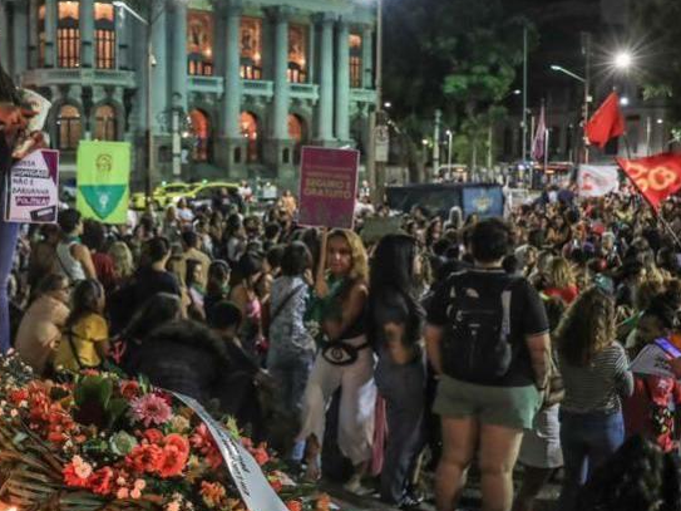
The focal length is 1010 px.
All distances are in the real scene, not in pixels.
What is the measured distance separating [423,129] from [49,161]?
56.3m

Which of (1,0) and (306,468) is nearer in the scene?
(306,468)

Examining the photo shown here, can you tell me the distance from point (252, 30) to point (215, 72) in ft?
14.7

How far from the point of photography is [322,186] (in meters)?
9.69

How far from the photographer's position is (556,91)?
3071 inches

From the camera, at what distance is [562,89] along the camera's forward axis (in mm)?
77887

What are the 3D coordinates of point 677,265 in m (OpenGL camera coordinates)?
(3.67, -0.11, -10.99)

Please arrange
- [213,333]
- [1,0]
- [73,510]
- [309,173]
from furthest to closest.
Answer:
[1,0]
[309,173]
[213,333]
[73,510]

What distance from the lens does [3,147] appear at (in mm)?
4863

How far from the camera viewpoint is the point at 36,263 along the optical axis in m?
9.63

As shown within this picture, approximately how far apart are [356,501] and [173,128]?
52.1 m

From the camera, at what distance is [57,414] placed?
339 centimetres

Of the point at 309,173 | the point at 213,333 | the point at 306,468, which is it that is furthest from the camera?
the point at 309,173

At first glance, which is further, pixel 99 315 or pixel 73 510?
pixel 99 315

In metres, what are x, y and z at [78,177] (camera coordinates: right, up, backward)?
(-3.10, 0.92, -12.01)

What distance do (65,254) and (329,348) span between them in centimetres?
349

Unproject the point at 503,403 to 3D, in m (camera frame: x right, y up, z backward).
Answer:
(0.93, -0.85, -5.76)

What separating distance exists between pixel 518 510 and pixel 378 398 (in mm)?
1328

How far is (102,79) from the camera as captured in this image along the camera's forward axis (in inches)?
2201

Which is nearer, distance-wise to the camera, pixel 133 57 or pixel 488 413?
pixel 488 413

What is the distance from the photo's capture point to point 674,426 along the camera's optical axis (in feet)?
24.2

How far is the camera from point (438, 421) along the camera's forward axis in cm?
789

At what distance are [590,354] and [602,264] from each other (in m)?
6.33
